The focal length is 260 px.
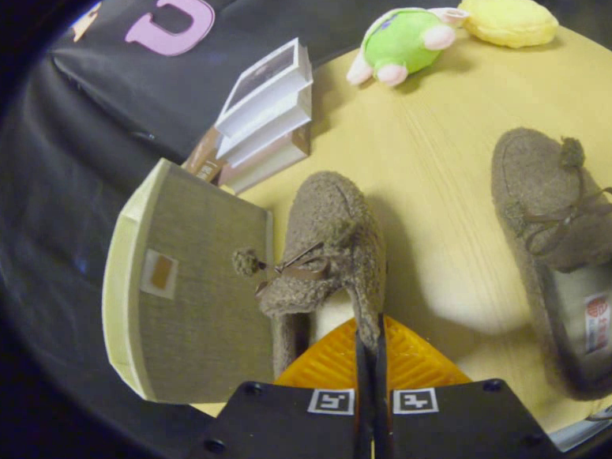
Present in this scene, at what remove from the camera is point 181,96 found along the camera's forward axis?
744 millimetres

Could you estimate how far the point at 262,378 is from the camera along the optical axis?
23.4cm

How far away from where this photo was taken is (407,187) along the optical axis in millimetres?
256

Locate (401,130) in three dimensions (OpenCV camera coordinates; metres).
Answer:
(0.113, -0.142, 0.284)

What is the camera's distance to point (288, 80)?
31.5cm

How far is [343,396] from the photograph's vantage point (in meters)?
0.069

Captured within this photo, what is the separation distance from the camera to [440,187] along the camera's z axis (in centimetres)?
23.0

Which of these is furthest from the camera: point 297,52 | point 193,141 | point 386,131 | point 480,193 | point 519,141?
point 193,141

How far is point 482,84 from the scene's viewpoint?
0.740 ft

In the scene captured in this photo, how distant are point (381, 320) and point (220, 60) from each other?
0.905 metres

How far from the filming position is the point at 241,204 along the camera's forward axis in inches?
12.84

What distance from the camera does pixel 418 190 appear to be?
0.245 m

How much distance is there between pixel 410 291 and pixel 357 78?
37.4 cm

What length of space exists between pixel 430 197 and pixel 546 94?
0.224 meters

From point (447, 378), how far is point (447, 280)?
0.469 feet

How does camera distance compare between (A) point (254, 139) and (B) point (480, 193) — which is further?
(A) point (254, 139)

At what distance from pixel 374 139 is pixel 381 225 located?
5.39 inches

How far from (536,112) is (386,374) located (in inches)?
12.64

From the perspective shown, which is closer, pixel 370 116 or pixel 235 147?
pixel 370 116

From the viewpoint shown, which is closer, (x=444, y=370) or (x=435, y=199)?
(x=444, y=370)

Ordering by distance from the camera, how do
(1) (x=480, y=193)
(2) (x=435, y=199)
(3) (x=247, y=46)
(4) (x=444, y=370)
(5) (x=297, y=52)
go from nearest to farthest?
(4) (x=444, y=370) → (1) (x=480, y=193) → (2) (x=435, y=199) → (5) (x=297, y=52) → (3) (x=247, y=46)

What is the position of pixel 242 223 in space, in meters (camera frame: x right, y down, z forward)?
(-0.080, -0.007, 0.317)

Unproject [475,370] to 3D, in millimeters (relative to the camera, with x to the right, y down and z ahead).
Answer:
(130, 141, 152)
